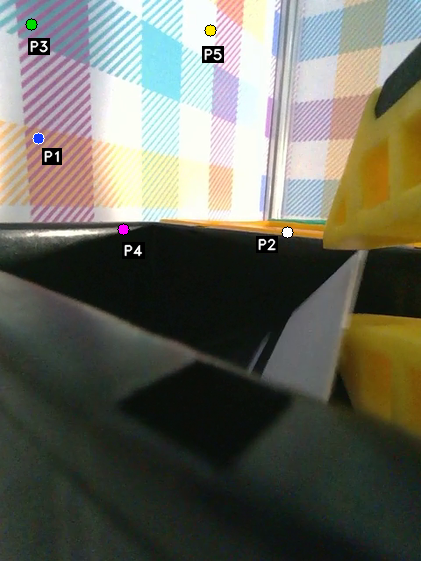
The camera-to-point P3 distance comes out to 37.1 centimeters.
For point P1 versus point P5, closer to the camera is point P1.
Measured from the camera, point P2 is 13.3 centimeters away.
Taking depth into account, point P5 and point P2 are 63.9 centimeters apart.
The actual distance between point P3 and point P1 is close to 11.6 centimeters.
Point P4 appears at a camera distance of 15.0 centimeters.
